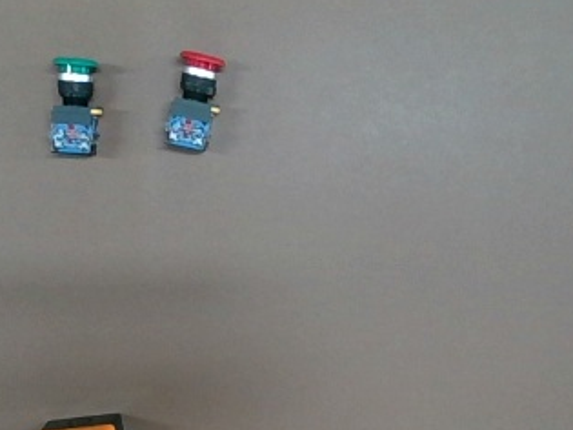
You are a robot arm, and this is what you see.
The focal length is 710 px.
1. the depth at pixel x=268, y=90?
62.2 cm
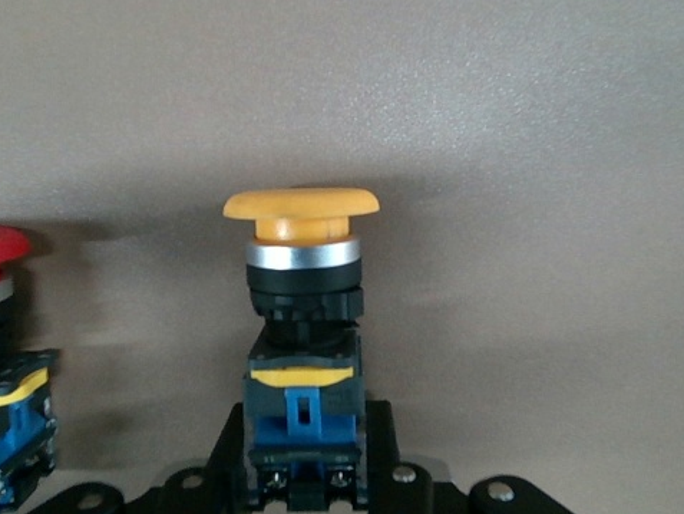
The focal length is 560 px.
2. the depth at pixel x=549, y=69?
15.2 cm
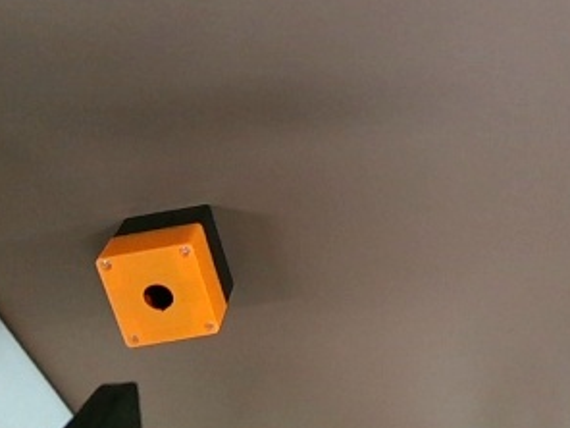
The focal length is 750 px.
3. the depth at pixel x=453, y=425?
68.2 cm
